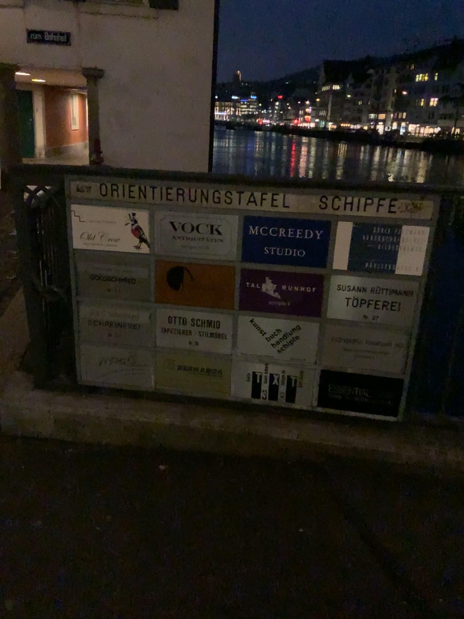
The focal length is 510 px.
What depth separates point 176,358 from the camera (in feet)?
7.18

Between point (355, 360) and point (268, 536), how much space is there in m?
0.75

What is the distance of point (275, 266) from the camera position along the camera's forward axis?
199cm

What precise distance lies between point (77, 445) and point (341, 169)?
5.22 ft

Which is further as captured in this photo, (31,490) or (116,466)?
(116,466)

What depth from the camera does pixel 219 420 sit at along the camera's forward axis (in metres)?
2.19

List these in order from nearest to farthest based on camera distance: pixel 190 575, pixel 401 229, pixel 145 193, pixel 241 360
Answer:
pixel 190 575 < pixel 401 229 < pixel 145 193 < pixel 241 360

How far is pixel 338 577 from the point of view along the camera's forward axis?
5.17ft

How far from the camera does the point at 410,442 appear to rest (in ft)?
6.93

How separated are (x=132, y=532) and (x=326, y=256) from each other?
3.95 ft

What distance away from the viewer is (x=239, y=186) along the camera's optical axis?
1.93 m

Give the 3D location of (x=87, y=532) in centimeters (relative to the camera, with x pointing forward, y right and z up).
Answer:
(176, -50, -79)

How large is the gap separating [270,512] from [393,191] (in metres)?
1.23

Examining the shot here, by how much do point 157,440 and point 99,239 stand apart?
892 mm

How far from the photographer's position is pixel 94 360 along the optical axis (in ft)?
7.46

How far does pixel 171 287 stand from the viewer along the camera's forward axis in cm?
209

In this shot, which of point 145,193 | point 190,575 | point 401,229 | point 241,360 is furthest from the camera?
point 241,360

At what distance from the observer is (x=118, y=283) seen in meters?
2.13

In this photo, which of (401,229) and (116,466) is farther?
(116,466)

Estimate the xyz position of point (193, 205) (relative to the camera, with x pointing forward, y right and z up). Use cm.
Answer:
(197, -15, 37)

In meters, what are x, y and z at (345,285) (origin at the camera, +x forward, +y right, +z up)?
(1.97, 0.44, 0.07)

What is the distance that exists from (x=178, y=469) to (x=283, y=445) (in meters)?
0.44

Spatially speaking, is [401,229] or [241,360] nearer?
[401,229]
